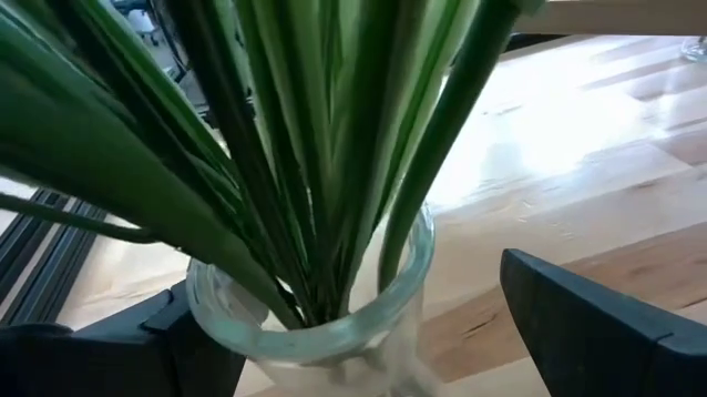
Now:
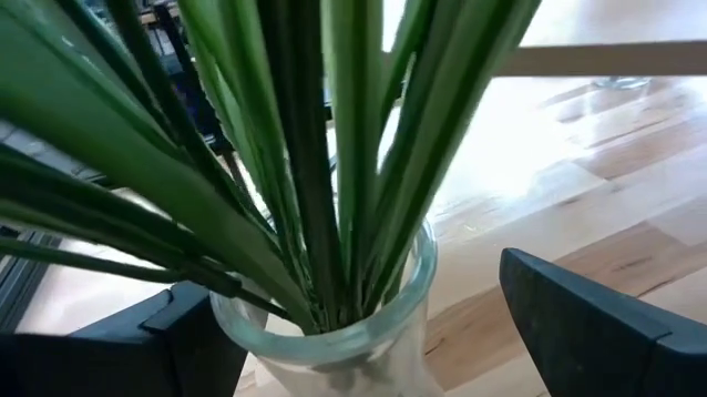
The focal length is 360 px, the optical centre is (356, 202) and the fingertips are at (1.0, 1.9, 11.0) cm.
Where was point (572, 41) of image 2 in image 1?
out of view
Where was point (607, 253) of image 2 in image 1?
[689, 244]
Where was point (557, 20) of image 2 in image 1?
out of view
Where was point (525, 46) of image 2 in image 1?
out of view
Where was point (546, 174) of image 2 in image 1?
[618, 154]
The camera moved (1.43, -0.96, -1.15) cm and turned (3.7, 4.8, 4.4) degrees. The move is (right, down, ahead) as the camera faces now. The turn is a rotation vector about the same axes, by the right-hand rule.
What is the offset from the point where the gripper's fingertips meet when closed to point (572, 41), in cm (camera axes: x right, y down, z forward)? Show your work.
In image 1: out of view, so can't triangulate
Depth by eye ≈ 12.8 cm
Right of the camera = (x − centre x) × depth / focal length = (572 − 356) × 12.8 / 360 = 7.7 cm
Down from the camera = (y − centre y) × depth / focal length = (41 − 202) × 12.8 / 360 = -5.7 cm
From the fingertips = (right, down, depth) − fingertips = (7.7, -5.7, 12.8) − (1.0, 1.9, 11.0) = (6.7, -7.6, 1.8) cm
If I closed now, would that point be between the fingertips? no
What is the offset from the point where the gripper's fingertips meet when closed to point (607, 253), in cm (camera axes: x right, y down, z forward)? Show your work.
In image 1: (689, 244)
Lens distortion: small
Corrected for the turn = (689, 244) rotated by (-3.7, -4.8, -4.4) degrees = (642, 241)
Shift in x = 642 − 607 = 35 px
Pixels from centre = 642 − 356 = 286 px
Depth = (focal length × move right − pixels from centre × move ahead) / shift = (360 × 1.43 − 286 × (-1.15)) / 35 = (514.8 − (-328.9)) / 35 = 843.7 / 35 = 24.1 cm
Right of the camera ≈ 17.0 cm
Down from the camera ≈ 3.5 cm
From the fingertips = (right, down, depth) − fingertips = (17.0, 3.5, 24.1) − (1.0, 1.9, 11.0) = (16.0, 1.6, 13.1) cm
If I closed now, would that point be between the fingertips? no
